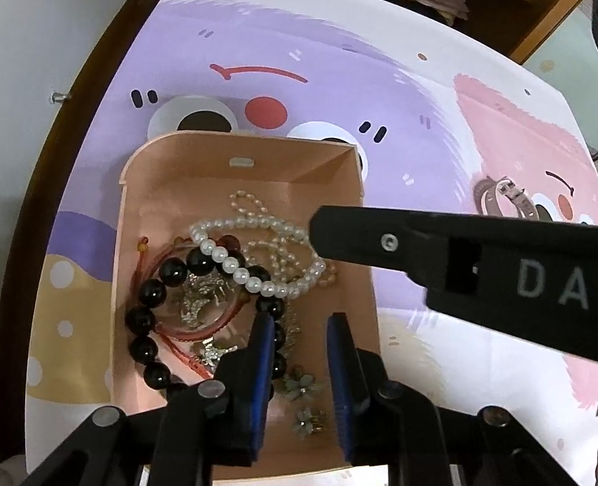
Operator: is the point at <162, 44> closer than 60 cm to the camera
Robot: Yep
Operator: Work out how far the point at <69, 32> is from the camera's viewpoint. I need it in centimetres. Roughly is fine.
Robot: 70 cm
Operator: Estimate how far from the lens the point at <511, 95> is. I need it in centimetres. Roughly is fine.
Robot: 38 cm
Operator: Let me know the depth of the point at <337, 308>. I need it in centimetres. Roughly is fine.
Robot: 20 cm
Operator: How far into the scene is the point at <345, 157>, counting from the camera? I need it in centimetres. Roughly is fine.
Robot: 20 cm
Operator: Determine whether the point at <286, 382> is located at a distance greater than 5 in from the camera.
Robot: Yep
